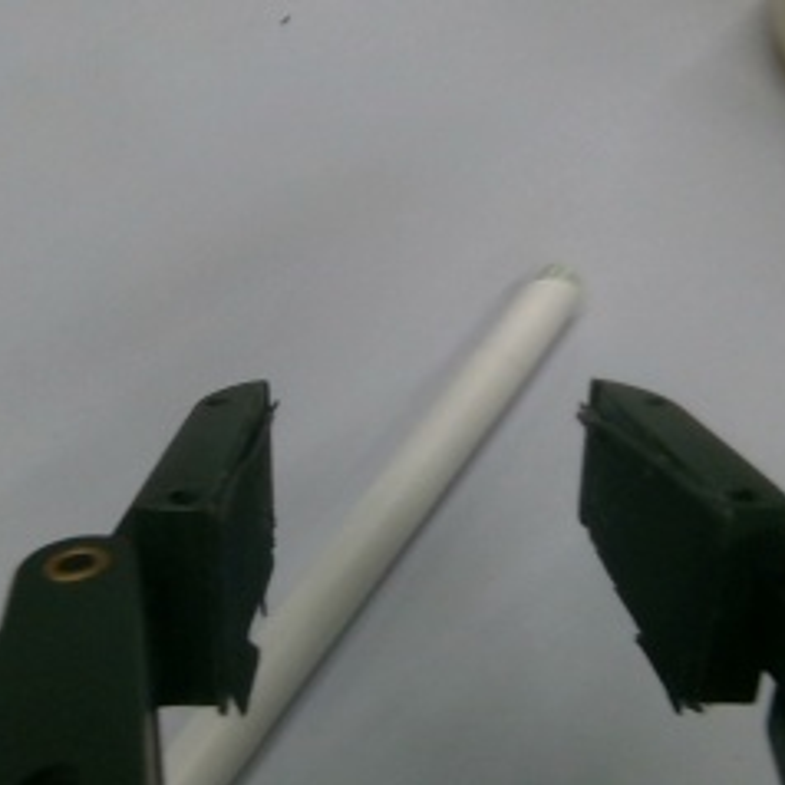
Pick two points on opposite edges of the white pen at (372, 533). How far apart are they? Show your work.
Real span ~ 1.3 cm
Edge pixels: (348, 515), (401, 554)
Apparent span = sqrt((401 - 348)**2 + (554 - 515)**2) = 66 px
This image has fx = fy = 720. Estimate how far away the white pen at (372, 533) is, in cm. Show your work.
Depth = focal length * real span / apparent span = 720 * 1.3 / 66 = 14.2 cm
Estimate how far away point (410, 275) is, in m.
0.182
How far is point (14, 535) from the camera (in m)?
0.160
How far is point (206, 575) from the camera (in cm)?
7.2
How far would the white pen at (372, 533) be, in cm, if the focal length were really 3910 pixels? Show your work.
Depth = focal length * real span / apparent span = 3910 * 1.3 / 66 = 77.0 cm
